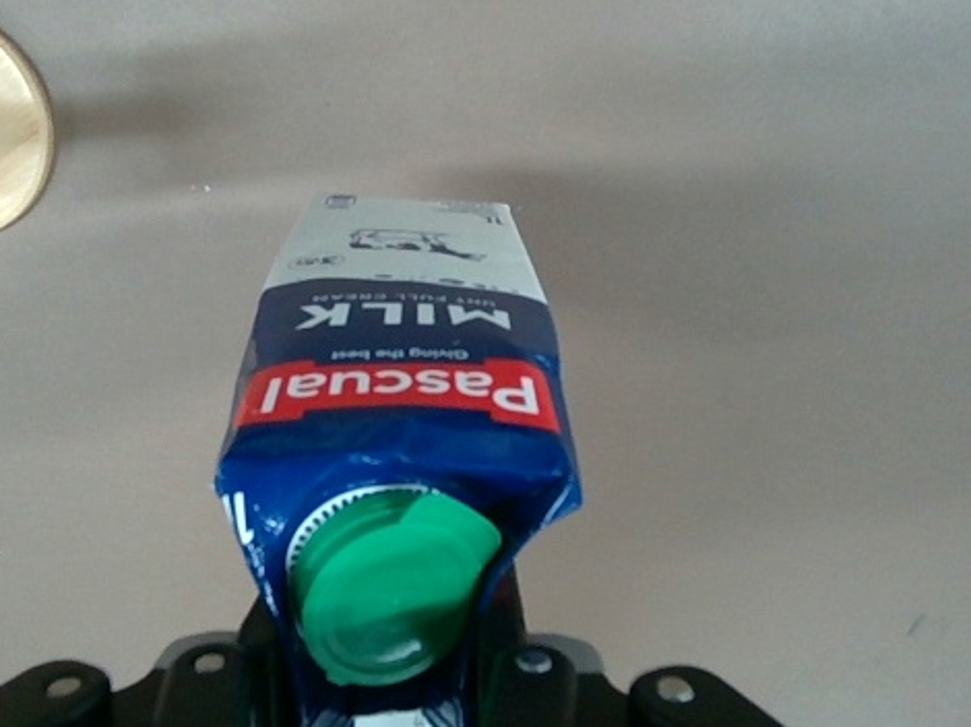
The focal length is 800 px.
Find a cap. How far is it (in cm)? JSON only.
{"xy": [397, 595], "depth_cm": 11.8}
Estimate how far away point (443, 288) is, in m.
0.165
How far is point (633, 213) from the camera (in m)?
0.455
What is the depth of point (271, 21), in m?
0.419
